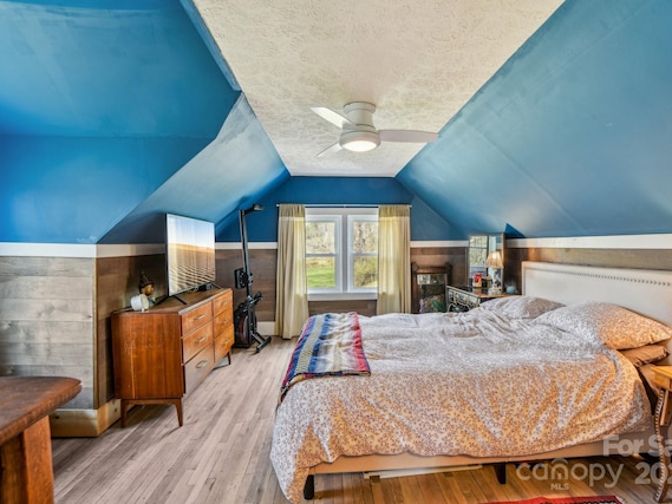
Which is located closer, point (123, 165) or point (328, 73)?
point (328, 73)

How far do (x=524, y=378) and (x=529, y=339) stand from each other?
691 mm

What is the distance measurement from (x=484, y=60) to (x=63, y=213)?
9.87ft

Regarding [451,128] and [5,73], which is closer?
[5,73]

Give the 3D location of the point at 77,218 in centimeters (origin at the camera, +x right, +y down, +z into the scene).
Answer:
(-189, -24, 255)

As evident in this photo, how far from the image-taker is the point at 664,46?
1366mm

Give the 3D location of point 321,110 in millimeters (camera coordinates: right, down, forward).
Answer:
(-84, -881, 2108)

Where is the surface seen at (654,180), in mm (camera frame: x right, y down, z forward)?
(1919, -433, 1967)

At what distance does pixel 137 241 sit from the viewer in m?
3.10

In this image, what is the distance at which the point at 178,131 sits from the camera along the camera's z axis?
2479 millimetres

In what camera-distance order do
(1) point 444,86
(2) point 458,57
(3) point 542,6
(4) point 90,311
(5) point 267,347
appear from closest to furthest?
(3) point 542,6
(2) point 458,57
(1) point 444,86
(4) point 90,311
(5) point 267,347

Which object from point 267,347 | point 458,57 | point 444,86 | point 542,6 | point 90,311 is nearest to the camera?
point 542,6

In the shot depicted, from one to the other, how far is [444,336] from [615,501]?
131 cm

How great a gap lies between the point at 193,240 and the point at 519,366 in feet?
10.2

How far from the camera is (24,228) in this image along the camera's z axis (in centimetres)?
257

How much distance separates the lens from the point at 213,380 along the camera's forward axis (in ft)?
11.9

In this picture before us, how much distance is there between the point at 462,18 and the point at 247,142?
6.73 ft

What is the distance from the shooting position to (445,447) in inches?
72.8

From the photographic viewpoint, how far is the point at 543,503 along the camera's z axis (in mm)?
1830

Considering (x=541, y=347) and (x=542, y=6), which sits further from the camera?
(x=541, y=347)

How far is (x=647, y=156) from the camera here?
1858 mm

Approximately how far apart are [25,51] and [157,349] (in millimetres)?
2074

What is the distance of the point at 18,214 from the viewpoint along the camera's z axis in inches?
99.9
